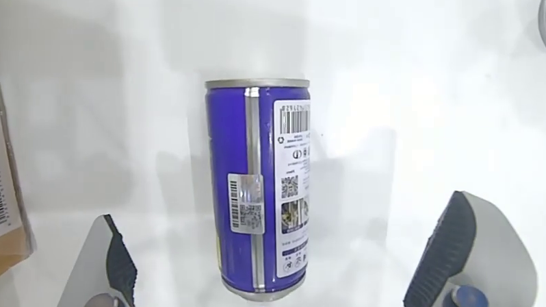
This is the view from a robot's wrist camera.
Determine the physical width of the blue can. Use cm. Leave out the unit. 4.1
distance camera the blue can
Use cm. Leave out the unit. 12.6
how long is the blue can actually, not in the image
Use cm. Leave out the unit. 9.7
